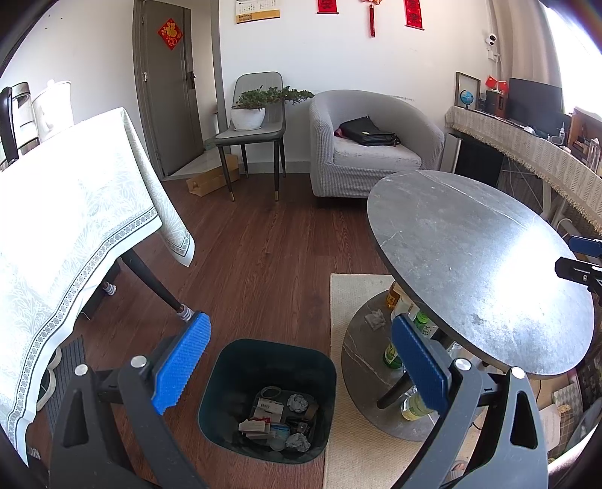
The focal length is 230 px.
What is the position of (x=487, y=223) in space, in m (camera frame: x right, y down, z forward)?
(0.311, -0.042, 0.284)

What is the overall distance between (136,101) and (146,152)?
1.760ft

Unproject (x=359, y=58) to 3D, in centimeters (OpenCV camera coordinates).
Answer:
(42.4, -132.4, 115.5)

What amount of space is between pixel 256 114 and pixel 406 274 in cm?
134.7

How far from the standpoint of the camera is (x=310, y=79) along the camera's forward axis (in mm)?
1302

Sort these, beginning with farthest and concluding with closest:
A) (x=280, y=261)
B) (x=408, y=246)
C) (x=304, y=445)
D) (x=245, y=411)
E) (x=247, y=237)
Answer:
(x=247, y=237)
(x=280, y=261)
(x=245, y=411)
(x=304, y=445)
(x=408, y=246)

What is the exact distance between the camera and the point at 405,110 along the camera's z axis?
111.6cm

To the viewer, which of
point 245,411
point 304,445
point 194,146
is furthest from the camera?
point 194,146

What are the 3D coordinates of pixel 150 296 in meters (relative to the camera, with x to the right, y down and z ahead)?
(-0.653, 0.206, 0.851)

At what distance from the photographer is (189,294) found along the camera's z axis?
2.836 feet

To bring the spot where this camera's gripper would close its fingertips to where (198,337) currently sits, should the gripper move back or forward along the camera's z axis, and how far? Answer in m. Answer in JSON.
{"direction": "back", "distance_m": 0.033}

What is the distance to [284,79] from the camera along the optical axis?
1315 mm

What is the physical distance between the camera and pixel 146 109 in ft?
4.911

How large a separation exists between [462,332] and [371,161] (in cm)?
105.7

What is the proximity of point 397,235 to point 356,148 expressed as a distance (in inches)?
38.97

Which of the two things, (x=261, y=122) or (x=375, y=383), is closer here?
(x=375, y=383)

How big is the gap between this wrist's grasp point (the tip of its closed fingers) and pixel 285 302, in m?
0.721

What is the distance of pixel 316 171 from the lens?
1.141 metres

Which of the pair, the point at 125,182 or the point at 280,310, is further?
the point at 280,310

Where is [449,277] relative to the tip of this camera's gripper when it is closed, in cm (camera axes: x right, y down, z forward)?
(15.9, -0.5, 7.5)

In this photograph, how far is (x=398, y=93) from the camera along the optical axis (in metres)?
1.281

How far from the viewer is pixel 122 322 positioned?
28.76 inches

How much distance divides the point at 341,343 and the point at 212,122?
3.039 meters

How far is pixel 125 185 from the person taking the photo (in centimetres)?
35.2

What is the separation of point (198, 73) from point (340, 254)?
8.710 feet

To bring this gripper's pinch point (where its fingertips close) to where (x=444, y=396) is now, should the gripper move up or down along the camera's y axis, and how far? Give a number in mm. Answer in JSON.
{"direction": "down", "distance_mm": 17}

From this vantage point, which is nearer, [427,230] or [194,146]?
[427,230]
